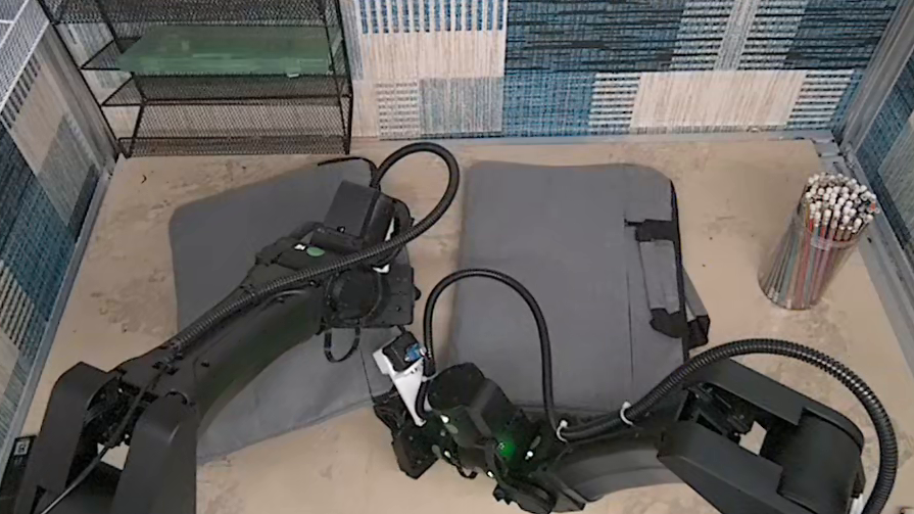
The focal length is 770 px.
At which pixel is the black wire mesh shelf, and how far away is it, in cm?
(196, 39), 99.6 cm
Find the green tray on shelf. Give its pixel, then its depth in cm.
(233, 52), 95.1 cm
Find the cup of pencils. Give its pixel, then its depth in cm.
(832, 212), 90.0 cm
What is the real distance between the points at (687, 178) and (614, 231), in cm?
20.2
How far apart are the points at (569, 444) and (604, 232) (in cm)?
44.8
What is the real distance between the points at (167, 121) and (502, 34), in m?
0.54
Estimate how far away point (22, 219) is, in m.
1.03
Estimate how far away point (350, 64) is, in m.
1.14
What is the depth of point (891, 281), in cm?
108.7
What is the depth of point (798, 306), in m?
1.03
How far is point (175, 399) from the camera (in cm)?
49.0
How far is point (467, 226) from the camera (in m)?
1.10
